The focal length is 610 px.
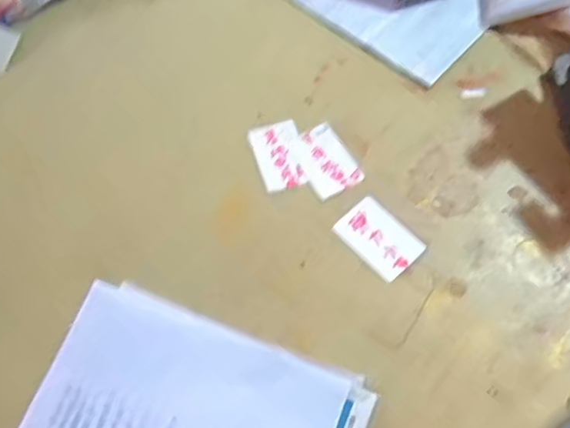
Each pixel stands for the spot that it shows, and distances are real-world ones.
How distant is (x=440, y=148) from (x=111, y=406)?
0.48 meters

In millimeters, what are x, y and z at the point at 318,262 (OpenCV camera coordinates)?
(37, 54, 690)

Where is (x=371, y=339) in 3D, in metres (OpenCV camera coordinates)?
(0.093, 0.134, 0.656)

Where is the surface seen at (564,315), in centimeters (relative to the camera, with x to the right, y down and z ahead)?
(29.6, 10.8, 66.1)

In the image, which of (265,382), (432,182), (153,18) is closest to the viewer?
(265,382)

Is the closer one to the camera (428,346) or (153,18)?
(428,346)

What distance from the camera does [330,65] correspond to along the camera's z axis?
2.696 ft

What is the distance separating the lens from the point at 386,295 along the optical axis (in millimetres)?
675

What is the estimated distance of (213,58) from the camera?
0.82 metres

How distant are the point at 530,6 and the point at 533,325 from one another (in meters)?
0.43

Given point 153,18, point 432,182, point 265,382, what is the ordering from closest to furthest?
1. point 265,382
2. point 432,182
3. point 153,18

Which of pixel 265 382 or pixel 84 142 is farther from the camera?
pixel 84 142

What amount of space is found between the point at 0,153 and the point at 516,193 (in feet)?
2.05

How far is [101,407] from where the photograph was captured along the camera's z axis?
24.13 inches

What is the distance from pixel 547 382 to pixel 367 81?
42.0 centimetres

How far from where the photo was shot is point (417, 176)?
2.405 feet

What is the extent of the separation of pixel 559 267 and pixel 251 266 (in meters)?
0.34

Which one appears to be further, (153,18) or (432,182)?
(153,18)

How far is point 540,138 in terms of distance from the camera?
76.4 centimetres

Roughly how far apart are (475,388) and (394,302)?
117 millimetres

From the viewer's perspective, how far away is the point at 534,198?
717mm

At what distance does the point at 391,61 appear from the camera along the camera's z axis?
809mm

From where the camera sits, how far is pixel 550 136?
764 millimetres
